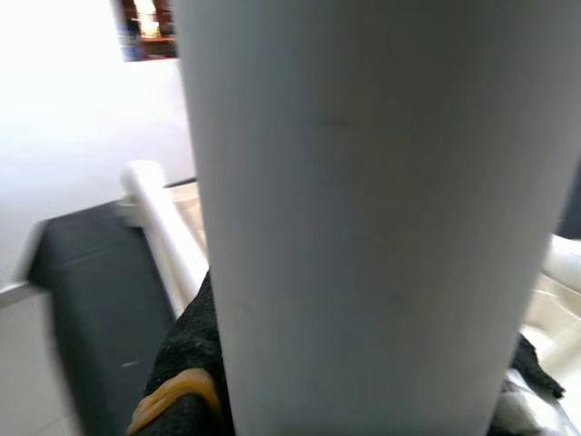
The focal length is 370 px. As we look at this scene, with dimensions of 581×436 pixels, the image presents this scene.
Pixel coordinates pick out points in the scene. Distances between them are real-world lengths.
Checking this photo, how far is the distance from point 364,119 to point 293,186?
13 mm

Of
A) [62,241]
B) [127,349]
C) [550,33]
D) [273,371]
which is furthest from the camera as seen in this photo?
[62,241]

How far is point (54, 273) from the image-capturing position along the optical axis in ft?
1.456

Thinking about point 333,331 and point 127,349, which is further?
point 127,349

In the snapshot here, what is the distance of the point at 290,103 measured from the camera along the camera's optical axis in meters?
0.046

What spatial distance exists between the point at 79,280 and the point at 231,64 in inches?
18.22

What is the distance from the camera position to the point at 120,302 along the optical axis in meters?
0.392

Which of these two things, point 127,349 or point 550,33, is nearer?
point 550,33

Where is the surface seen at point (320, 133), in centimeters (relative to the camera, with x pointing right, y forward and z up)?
(0.4, 4.7, 1.0)

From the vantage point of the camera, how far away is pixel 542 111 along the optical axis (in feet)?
0.149

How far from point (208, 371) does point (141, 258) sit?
43.9 centimetres

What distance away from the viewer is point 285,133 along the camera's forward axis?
1.87 inches

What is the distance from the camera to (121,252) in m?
0.483

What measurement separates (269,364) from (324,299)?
0.059ft

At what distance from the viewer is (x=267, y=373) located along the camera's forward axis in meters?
0.065

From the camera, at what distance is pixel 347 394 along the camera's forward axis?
6.3 cm

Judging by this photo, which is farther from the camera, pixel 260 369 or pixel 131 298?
pixel 131 298

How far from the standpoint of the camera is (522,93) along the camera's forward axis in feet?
0.145

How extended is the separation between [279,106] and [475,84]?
0.024 meters

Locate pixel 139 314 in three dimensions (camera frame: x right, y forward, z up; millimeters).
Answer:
(-157, 374, -101)

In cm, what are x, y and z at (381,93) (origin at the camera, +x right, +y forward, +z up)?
(1.1, 4.4, 1.5)

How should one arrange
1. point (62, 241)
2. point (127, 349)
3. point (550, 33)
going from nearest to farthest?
point (550, 33), point (127, 349), point (62, 241)
